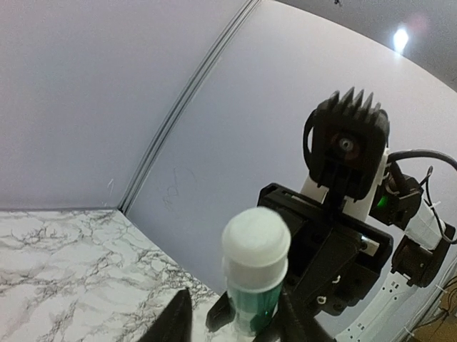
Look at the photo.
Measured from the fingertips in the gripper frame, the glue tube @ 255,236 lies 1 centimeter to the right, 4 centimeters up and 1 centimeter back.
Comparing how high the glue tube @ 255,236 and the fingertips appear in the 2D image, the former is higher.
